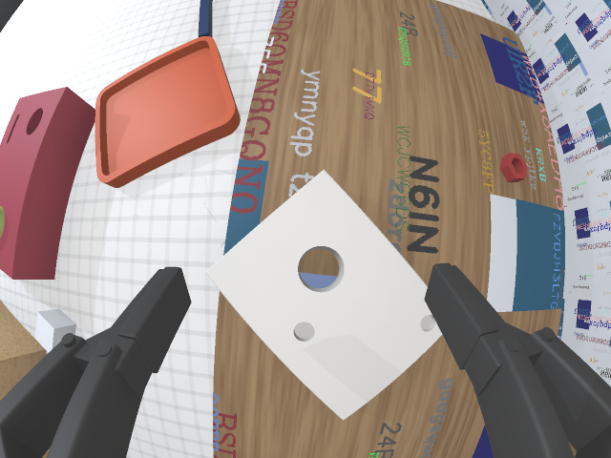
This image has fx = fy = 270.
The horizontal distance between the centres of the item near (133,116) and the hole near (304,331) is 17.8 cm.
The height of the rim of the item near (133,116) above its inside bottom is 0.9 cm.
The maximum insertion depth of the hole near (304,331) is 0.6 cm.
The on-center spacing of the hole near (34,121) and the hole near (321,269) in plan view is 24.4 cm.
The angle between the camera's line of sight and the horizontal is 82 deg.
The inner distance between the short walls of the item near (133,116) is 9.9 cm.
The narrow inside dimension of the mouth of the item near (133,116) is 8.3 cm.
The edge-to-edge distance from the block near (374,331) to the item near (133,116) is 6.4 cm.
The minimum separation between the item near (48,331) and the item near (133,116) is 11.2 cm.
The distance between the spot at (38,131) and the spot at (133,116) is 8.2 cm.
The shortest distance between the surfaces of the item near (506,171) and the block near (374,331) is 10.7 cm.
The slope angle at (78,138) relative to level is 90 deg.
